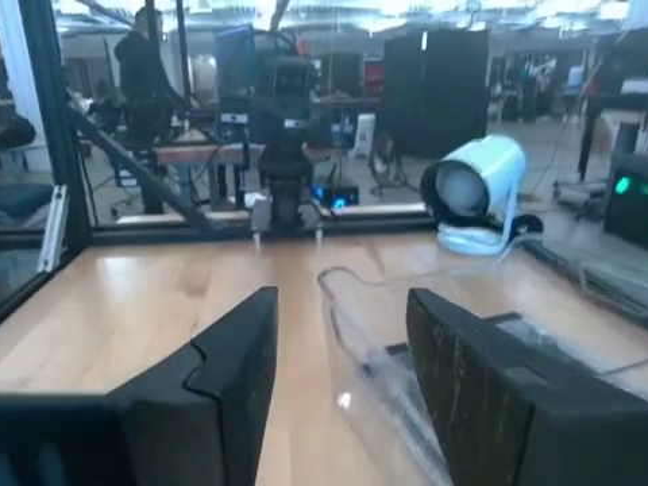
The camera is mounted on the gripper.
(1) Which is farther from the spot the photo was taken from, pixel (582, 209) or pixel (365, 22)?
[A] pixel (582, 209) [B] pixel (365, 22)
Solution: [A] pixel (582, 209)
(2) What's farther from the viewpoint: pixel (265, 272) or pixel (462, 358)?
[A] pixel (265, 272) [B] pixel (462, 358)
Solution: [A] pixel (265, 272)
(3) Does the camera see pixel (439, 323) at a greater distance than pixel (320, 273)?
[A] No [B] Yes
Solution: [A] No
